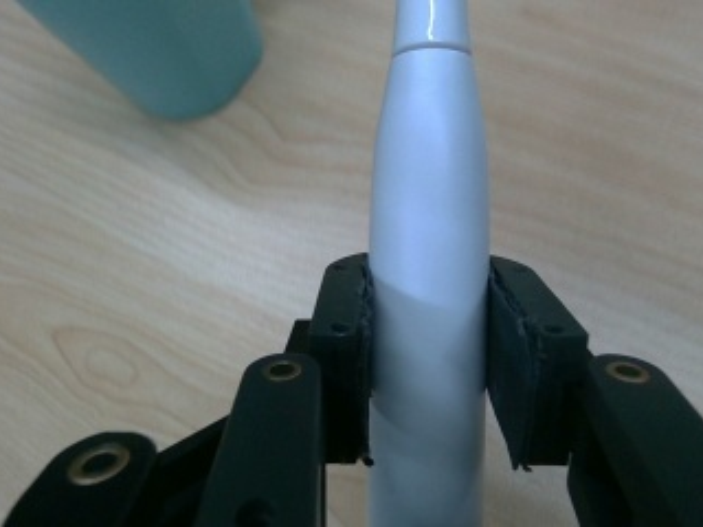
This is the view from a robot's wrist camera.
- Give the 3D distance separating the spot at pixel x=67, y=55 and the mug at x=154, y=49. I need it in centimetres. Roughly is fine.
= 10
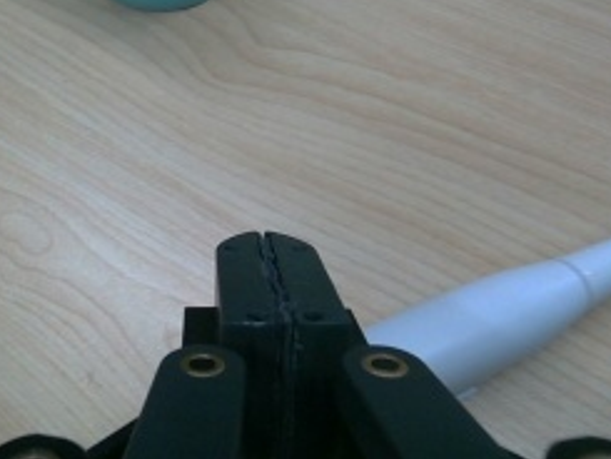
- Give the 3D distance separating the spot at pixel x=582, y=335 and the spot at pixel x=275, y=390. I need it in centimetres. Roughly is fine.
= 12
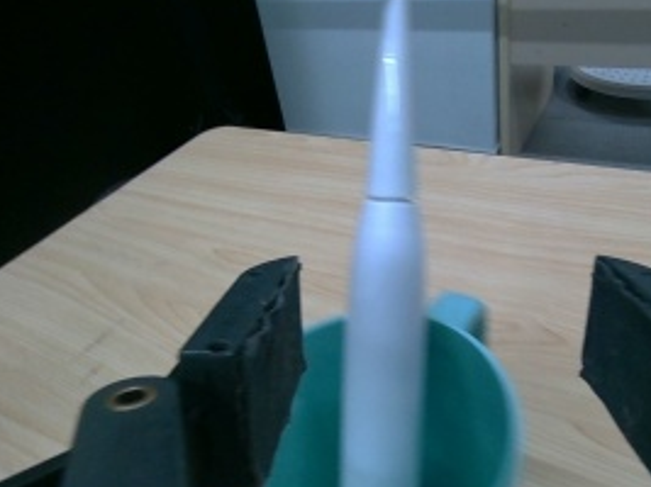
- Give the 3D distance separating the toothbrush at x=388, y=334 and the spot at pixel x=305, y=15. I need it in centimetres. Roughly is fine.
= 144
